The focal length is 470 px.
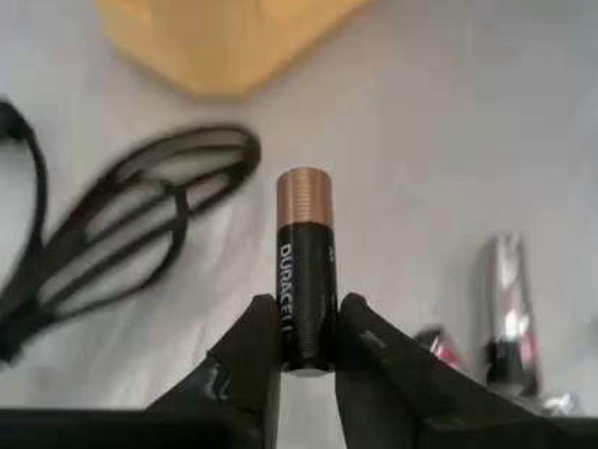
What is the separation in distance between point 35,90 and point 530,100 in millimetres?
229

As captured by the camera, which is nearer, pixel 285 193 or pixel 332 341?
pixel 332 341

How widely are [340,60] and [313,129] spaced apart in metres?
0.05

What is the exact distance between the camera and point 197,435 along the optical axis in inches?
1.30

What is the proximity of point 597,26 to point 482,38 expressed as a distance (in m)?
0.06

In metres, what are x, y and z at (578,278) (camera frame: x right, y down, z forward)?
(0.094, 0.019, 0.169)

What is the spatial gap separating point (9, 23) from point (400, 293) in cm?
24.9

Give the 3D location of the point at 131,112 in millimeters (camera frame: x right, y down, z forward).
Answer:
(-76, -51, 207)

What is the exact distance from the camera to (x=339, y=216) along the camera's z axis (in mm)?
179

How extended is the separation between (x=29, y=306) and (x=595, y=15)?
0.30 meters

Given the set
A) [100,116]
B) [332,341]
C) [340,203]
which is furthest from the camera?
[100,116]

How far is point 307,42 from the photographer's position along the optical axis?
231 mm

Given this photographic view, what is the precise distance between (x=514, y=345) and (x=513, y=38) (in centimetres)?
17.0

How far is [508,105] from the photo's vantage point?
21.9 centimetres

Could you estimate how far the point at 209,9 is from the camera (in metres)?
0.17

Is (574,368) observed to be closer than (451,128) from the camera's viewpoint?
Yes

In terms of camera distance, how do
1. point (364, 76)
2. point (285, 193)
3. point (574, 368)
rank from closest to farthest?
1. point (285, 193)
2. point (574, 368)
3. point (364, 76)

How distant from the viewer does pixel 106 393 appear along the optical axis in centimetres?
13.6

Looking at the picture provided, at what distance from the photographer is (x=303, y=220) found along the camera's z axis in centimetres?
10.7

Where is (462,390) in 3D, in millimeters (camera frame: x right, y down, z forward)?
(22, 23, 66)

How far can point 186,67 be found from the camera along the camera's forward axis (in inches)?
7.72

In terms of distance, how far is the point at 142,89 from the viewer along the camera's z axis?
216 millimetres

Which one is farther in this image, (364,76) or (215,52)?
(364,76)
